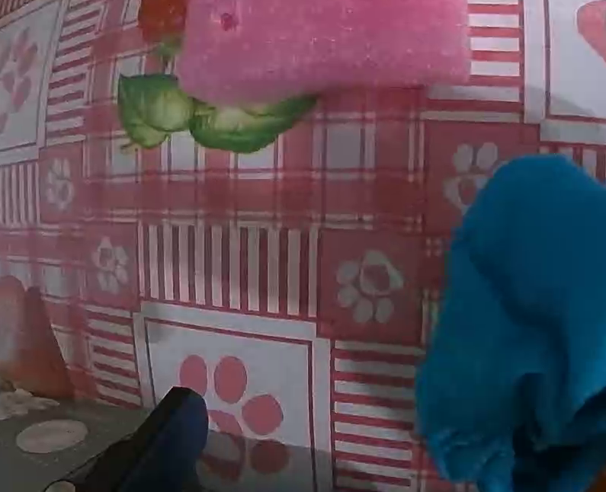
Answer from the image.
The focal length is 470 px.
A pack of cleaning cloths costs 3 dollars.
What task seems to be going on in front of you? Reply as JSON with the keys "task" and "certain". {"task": "handling or tidying items on a patterned tabletop", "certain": false}
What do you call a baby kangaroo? A joey
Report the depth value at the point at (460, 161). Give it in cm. 11.1 centimetres
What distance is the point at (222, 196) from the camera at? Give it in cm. 13.8 centimetres
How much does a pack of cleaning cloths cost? 3 dollars
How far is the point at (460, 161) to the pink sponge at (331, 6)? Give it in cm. 5.0 centimetres
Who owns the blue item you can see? Can't tell from the photo
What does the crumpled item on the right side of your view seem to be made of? Soft fabric
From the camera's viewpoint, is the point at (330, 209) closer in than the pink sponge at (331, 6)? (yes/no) no
